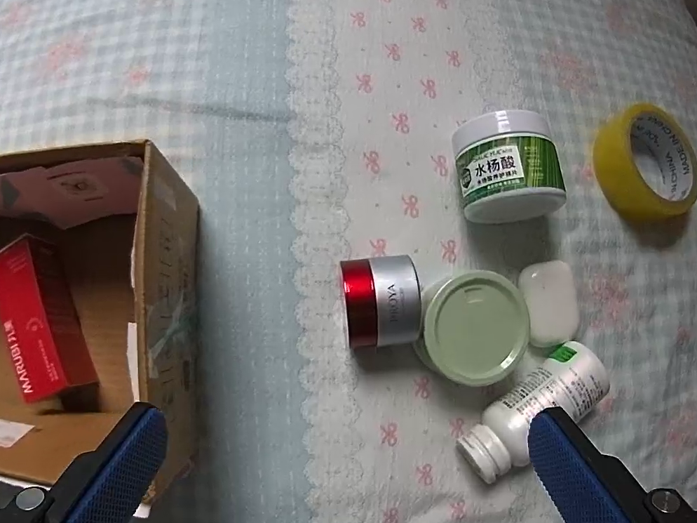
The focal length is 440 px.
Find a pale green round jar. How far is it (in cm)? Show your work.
Location: (477, 327)
Opposite edges: (449, 379), (501, 276)
Size in pixels = √((501 - 449)² + (379 - 276)²) = 115 px
Real size ≈ 6.8 cm
Depth = focal length × real size / size in pixels = 440 × 6.8 / 115 = 26.0 cm
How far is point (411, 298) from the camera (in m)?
0.23
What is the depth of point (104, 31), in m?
0.27
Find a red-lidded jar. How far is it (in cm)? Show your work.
Location: (382, 311)
Opposite edges: (377, 257), (388, 346)
Size in pixels = √((388 - 377)² + (346 - 257)²) = 90 px
Real size ≈ 5.1 cm
Depth = focal length × real size / size in pixels = 440 × 5.1 / 90 = 24.9 cm
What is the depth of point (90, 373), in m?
0.25
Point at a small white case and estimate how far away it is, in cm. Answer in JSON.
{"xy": [548, 304], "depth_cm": 27.2}
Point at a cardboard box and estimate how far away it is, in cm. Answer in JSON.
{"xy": [161, 250], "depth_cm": 19.6}
